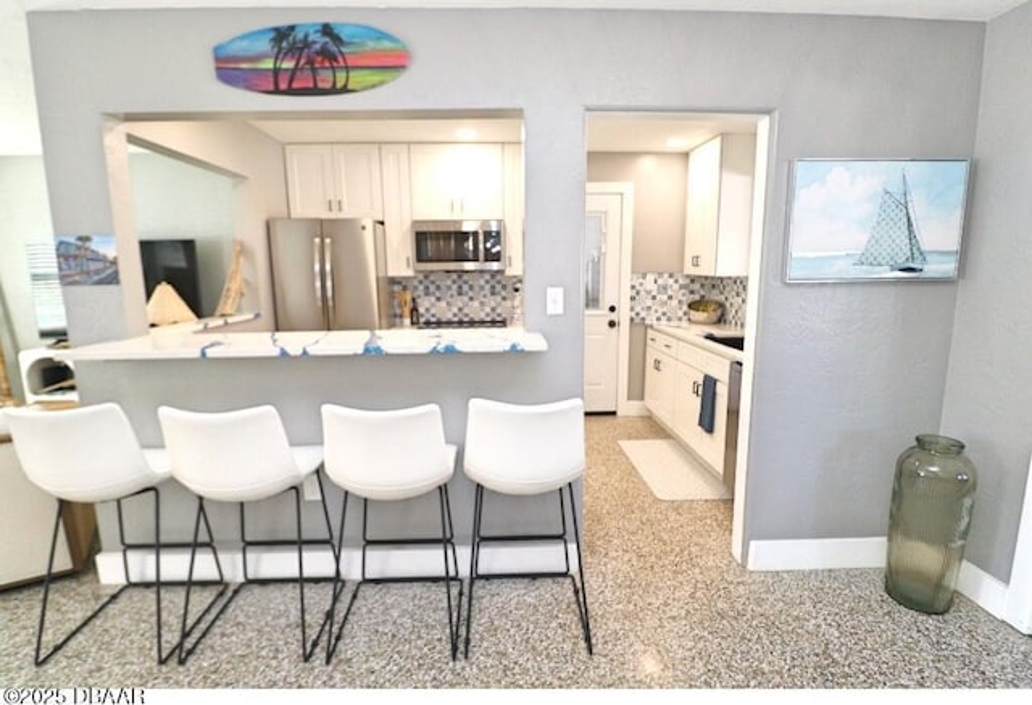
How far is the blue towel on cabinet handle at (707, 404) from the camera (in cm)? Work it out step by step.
Edges: (710, 375), (705, 433)
Real size ≈ 38.1 cm
Apparent size = sqrt((710 - 705)^2 + (433 - 375)^2) = 58 px
Focal length ≈ 480 px
Depth = focal length * real size / apparent size = 480 * 38.1 / 58 = 315.3 cm
